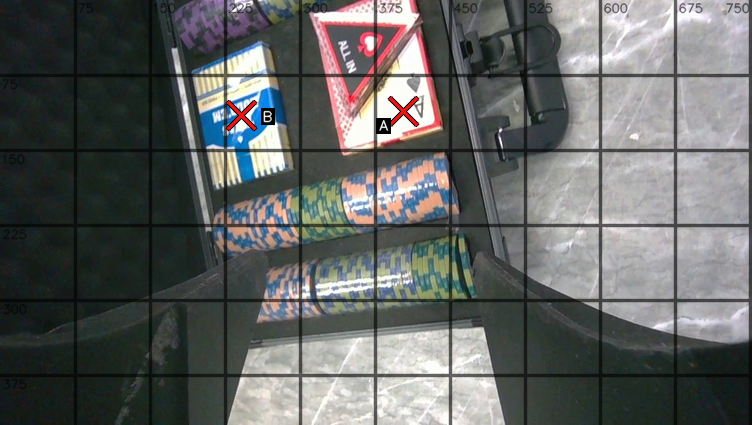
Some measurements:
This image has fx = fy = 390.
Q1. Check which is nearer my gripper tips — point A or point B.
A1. point A

